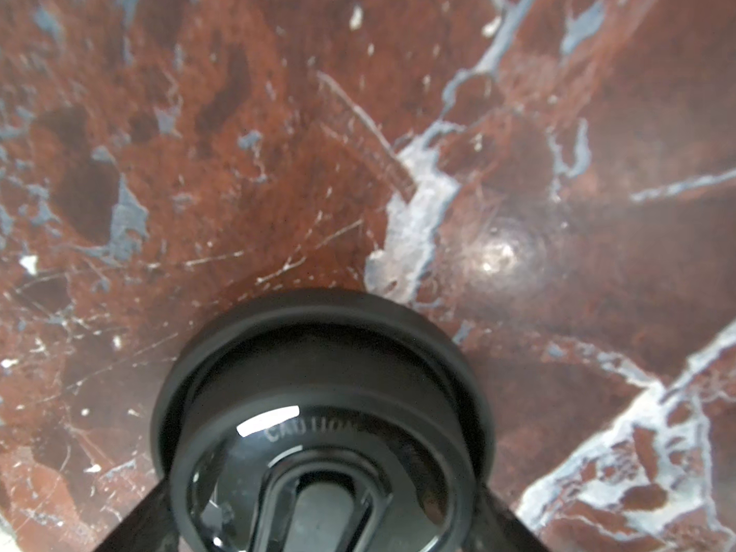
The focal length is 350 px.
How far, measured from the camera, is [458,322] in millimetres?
88

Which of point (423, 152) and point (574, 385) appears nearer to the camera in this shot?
point (423, 152)

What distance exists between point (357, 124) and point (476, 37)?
0.024 m

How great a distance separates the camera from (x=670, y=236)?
86mm

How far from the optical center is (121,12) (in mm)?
57

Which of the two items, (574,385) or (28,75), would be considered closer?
(28,75)

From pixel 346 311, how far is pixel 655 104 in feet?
0.227

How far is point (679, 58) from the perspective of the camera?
0.073 metres

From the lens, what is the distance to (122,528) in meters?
0.063

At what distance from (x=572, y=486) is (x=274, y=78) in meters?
0.131

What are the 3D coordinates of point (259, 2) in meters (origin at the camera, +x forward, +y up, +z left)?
(0.060, 0.044, 0.019)

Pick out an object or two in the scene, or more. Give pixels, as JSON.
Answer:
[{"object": "black round lid", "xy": [315, 364]}]

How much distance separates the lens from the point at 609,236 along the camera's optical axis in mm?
84

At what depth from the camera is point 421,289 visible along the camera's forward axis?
0.084 meters

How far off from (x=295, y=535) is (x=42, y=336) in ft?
0.256

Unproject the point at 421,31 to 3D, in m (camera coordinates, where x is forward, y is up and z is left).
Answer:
(0.065, 0.040, -0.009)

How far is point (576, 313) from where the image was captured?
91 mm
